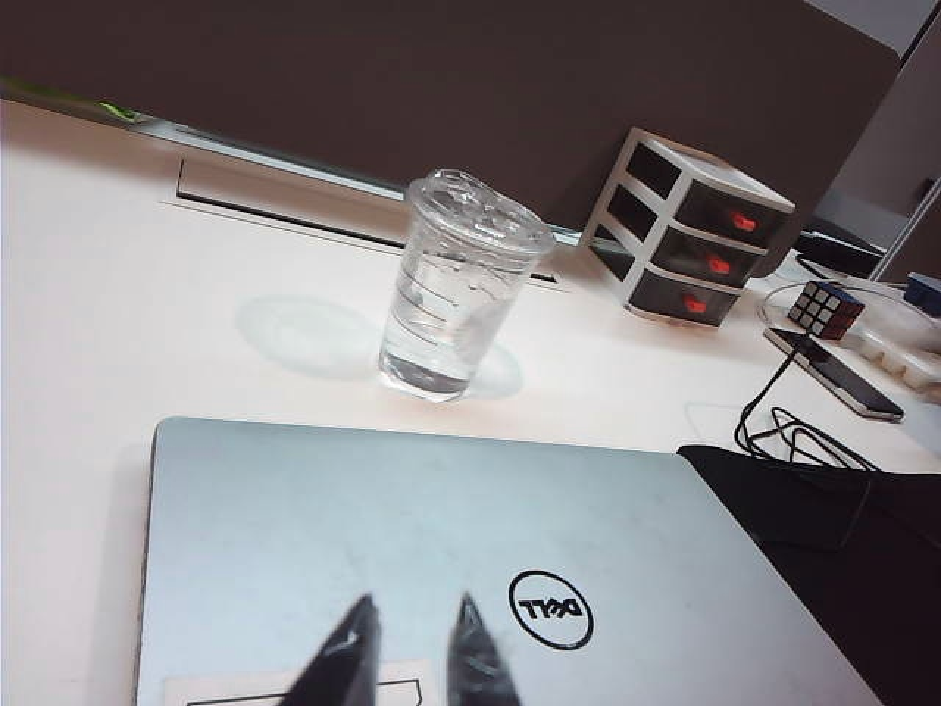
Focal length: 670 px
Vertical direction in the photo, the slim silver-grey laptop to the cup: up.
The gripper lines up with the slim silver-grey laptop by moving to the right.
